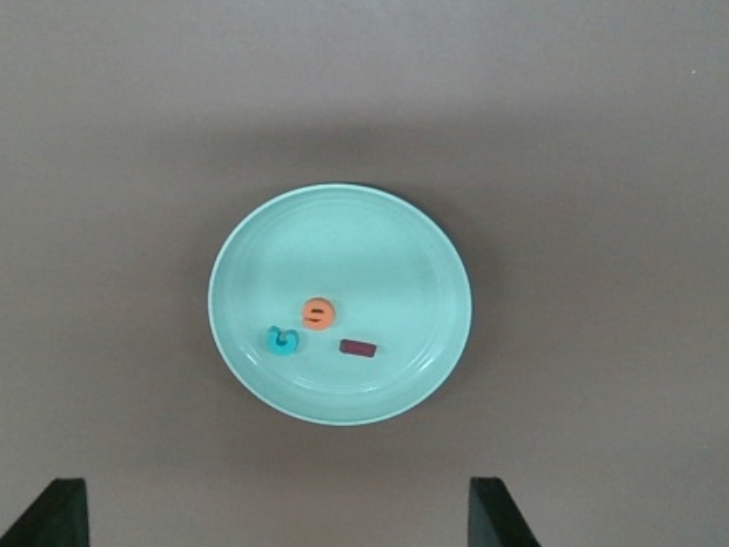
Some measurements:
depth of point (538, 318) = 51.3 cm
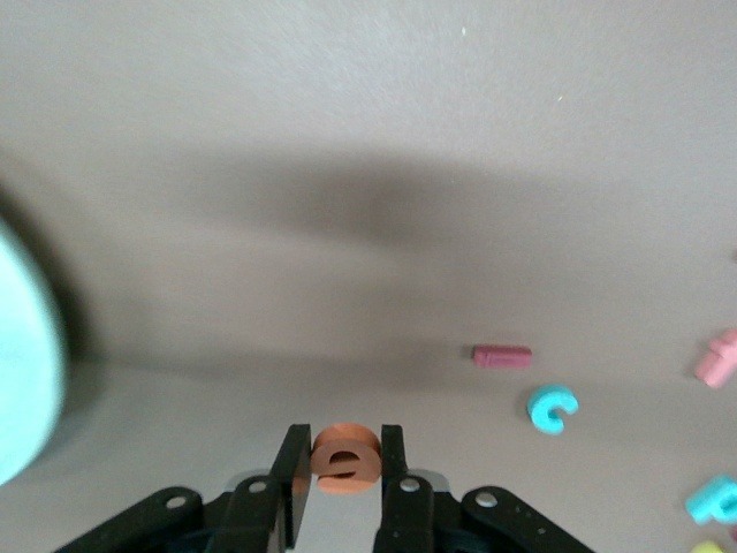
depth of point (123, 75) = 17.9 cm
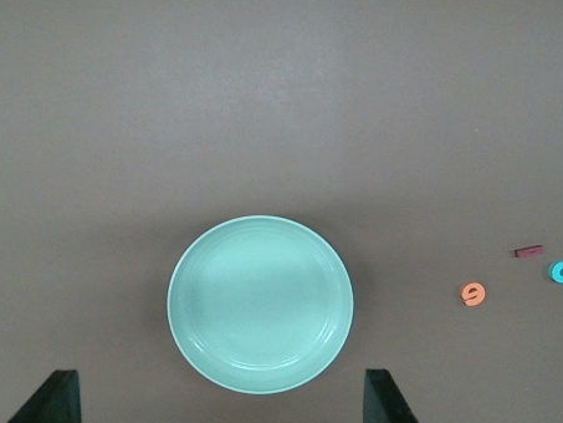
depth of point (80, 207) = 51.0 cm
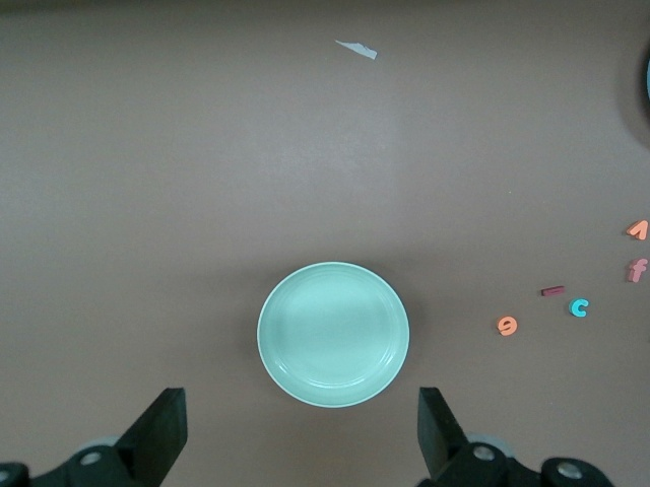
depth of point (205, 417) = 55.0 cm
